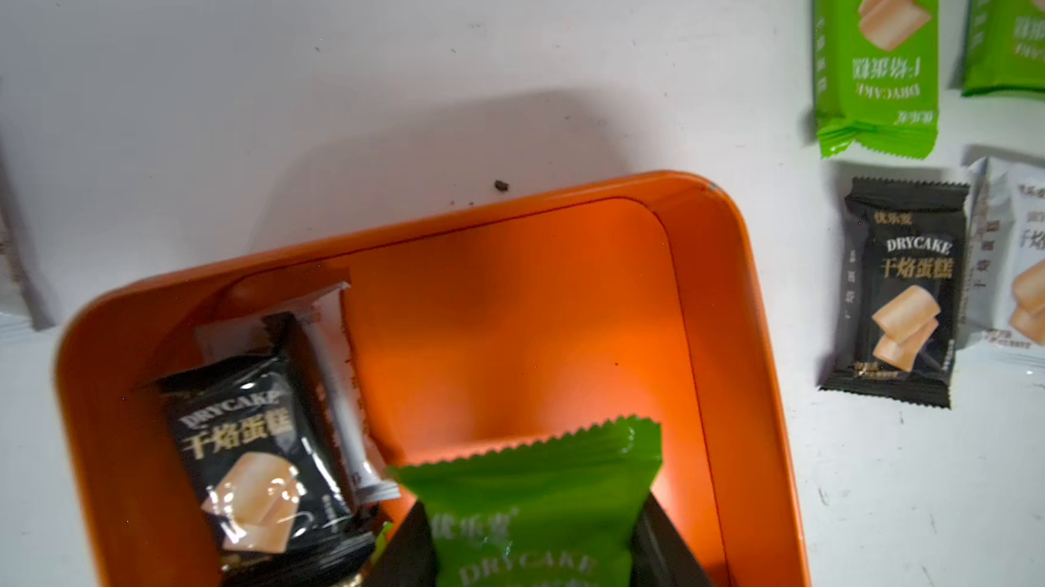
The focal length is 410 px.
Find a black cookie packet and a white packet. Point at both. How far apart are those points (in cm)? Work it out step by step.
Black cookie packet: pixel (902, 278), depth ≈ 16.0 cm
White packet: pixel (1007, 296), depth ≈ 16.6 cm
Difference across the image ≈ 4.8 cm
Depth difference = 16.6 − 16.0 = 0.6 cm
Straight-line distance = √(difference across the image² + depth difference²) = √(4.8² + 0.6²) = 4.8 cm
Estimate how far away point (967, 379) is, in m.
0.181
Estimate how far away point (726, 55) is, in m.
0.169
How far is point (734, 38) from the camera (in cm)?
16.9
